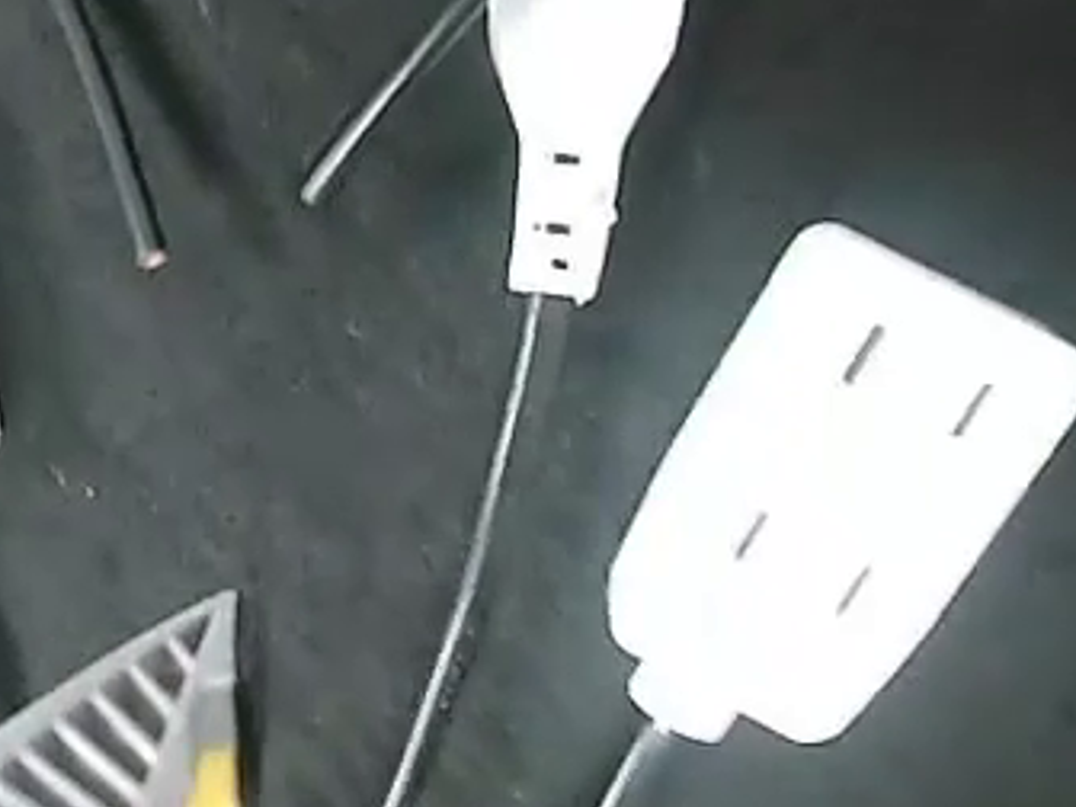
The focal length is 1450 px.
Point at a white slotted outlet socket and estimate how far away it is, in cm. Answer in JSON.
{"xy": [879, 417], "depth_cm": 14.8}
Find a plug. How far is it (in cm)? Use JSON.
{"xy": [587, 20], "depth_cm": 14.9}
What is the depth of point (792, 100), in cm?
15.9
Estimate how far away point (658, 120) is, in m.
0.161
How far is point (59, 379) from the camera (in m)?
0.180
